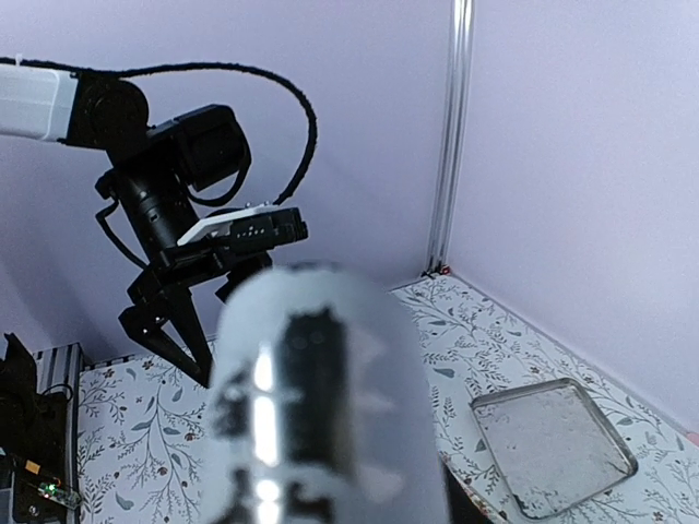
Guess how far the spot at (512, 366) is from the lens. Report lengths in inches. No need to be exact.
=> 20
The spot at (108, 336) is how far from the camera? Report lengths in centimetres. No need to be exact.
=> 52
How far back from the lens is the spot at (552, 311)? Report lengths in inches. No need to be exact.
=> 23
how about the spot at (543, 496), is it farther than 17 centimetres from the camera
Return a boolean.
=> true
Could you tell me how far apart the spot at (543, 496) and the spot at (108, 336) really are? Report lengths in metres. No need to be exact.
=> 0.65
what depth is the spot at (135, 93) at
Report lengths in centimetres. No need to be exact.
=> 23
